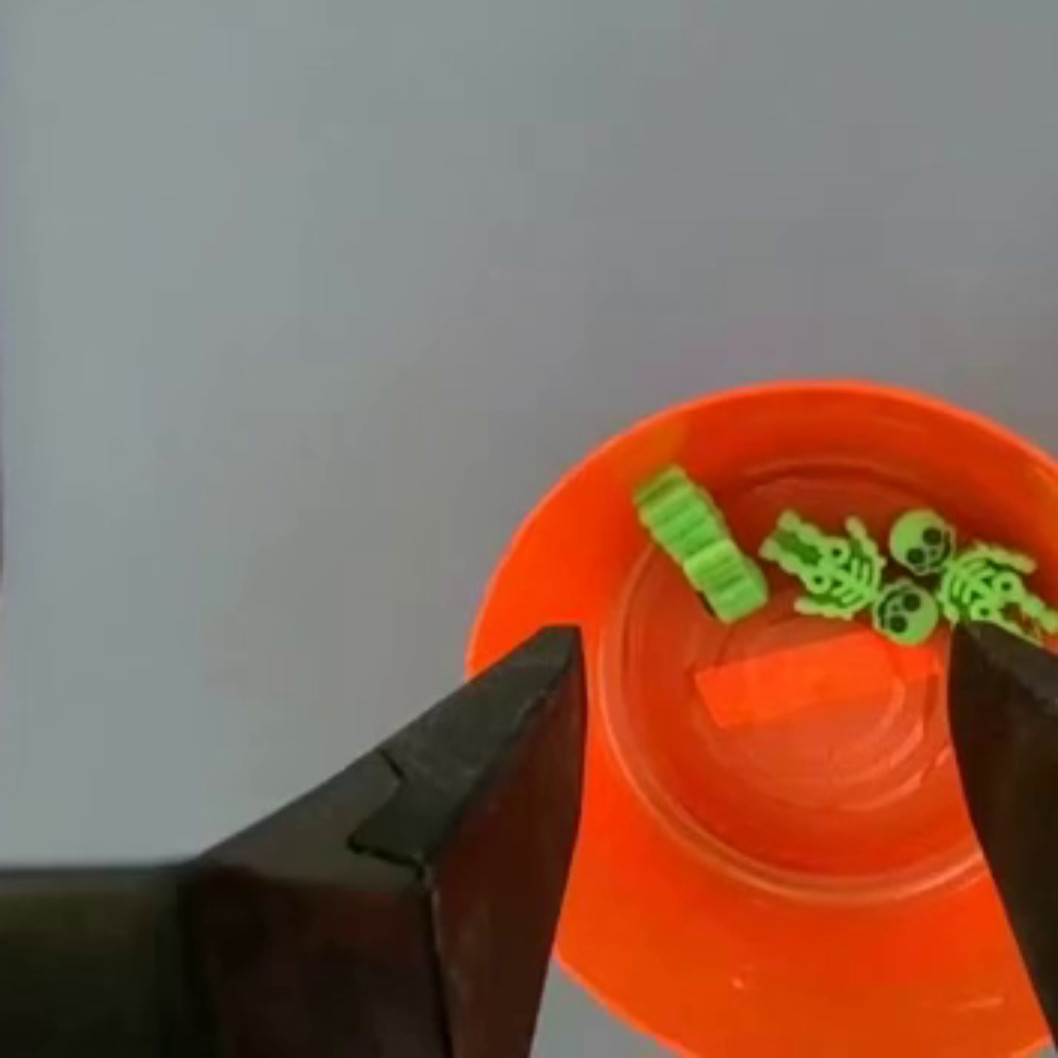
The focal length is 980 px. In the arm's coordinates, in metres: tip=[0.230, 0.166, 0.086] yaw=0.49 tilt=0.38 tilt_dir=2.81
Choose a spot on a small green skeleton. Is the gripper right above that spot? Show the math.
Small green skeleton: at (837, 564)
Spot straight below the gripper: (839, 582)
Error right in the image ≈ 0.000 m
Error up in the image ≈ 0.004 m
Image right, in the arm's axes = (cos(yaw), sin(yaw)) = (cos(0.49), sin(0.49)) = (0.882, 0.471)
Image up, in the arm's axes = (-sin(yaw), cos(yaw)) = (-0.471, 0.882)
Move = error right × image right + error up × image up = 0.000 × (0.882, 0.471) + 0.004 × (-0.471, 0.882) = (-0.002, 0.004) m
New position = tip + move = (0.230, 0.166) + (-0.002, 0.004) = (0.228, 0.170) m
Distance to move = √((-0.002)² + 0.004²) = 0.004 m
Lined up (within 0.02 m)? 0.004 < 0.02, so yes
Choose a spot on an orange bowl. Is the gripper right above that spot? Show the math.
Orange bowl: at (783, 921)
Spot straight below the gripper: (839, 582)
Error right in the image ≈ -0.009 m
Error up in the image ≈ -0.069 m
Image right, in the arm's axes = (cos(yaw), sin(yaw)) = (cos(0.49), sin(0.49)) = (0.882, 0.471)
Image up, in the arm's axes = (-sin(yaw), cos(yaw)) = (-0.471, 0.882)
Move = error right × image right + error up × image up = -0.009 × (0.882, 0.471) + (-0.069) × (-0.471, 0.882) = (0.025, -0.065) m
New position = tip + move = (0.230, 0.166) + (0.025, -0.065) = (0.255, 0.101) m
Distance to move = √(0.025² + (-0.065)²) = 0.070 m
Lined up (within 0.02 m)? 0.070 ≥ 0.02, so no
